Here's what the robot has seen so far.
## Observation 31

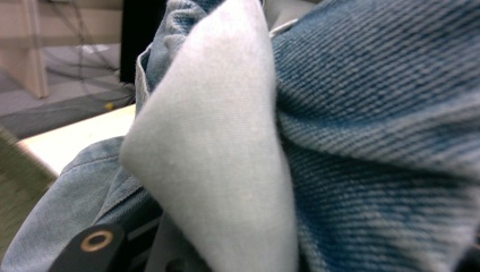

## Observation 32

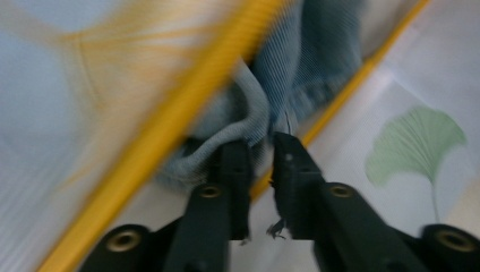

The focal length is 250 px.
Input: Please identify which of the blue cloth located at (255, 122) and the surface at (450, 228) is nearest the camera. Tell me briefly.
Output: The surface at (450, 228).
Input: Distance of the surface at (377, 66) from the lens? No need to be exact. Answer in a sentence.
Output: It's 16 centimeters away.
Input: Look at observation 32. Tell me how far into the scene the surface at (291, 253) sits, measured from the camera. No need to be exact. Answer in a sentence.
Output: The surface at (291, 253) sits about 11 centimeters away.
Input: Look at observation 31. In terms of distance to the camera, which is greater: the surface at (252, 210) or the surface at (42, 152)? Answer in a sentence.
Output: The surface at (42, 152) is more distant.
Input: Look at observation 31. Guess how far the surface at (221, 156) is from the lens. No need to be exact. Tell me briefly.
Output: Approximately 6 centimeters.
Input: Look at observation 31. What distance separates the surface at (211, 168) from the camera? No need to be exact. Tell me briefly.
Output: 6 centimeters from the camera.
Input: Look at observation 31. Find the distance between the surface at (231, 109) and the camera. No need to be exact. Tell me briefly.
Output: Estimated at 6 centimeters.
